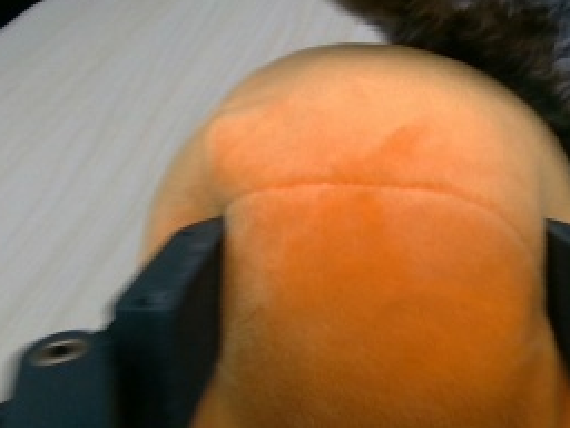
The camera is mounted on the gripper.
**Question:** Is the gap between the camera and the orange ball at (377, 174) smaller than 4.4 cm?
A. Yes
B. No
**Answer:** B. No

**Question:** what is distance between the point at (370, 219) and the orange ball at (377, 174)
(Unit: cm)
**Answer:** 0.8 cm

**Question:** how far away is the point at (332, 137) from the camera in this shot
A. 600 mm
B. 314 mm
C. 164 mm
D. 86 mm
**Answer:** D. 86 mm

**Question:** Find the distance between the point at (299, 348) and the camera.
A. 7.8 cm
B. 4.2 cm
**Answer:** A. 7.8 cm

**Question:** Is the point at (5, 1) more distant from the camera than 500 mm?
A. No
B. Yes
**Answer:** B. Yes

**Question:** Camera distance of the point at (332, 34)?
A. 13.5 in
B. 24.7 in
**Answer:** A. 13.5 in

